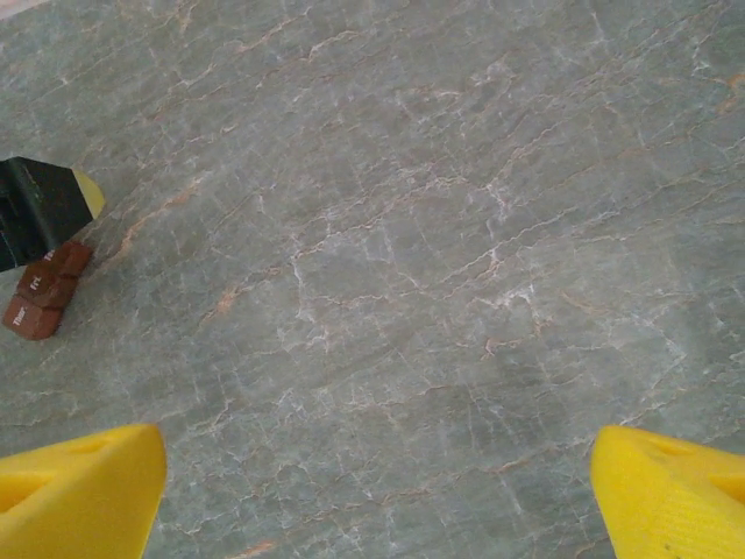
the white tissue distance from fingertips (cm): no white tissue visible
